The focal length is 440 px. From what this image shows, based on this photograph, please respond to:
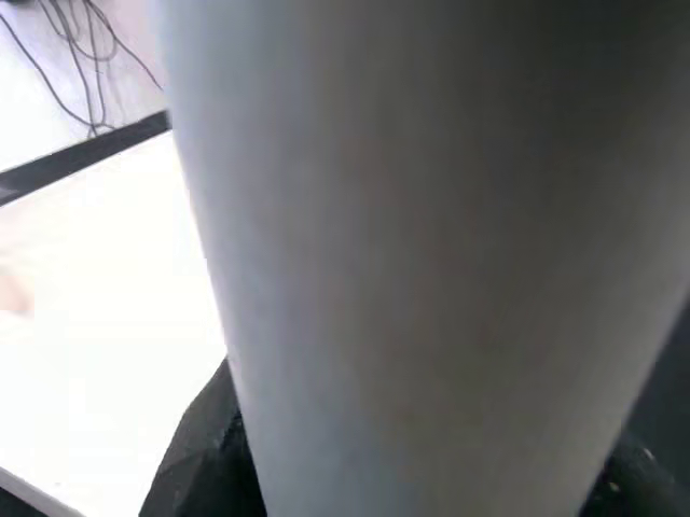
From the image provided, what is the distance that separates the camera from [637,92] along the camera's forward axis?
1.59 inches

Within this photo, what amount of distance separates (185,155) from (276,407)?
0.035m

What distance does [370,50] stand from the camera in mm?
39

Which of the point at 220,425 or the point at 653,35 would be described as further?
the point at 220,425

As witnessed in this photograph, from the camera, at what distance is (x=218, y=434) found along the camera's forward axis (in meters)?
0.062

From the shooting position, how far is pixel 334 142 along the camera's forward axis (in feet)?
0.141

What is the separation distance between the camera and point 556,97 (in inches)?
1.58

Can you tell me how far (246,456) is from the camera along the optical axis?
2.56 inches

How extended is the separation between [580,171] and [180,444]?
2.43 inches

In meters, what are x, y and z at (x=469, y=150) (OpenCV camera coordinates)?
(0.012, -0.010, 0.042)

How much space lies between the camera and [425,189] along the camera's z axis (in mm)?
43

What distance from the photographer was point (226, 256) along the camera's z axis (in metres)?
0.054

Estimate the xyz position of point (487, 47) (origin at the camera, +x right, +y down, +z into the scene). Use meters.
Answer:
(0.012, -0.018, 0.038)

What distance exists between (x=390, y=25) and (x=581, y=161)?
0.073 feet

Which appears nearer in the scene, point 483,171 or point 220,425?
point 483,171

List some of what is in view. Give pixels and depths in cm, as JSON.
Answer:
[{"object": "leg", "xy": [432, 247], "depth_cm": 4.6}]
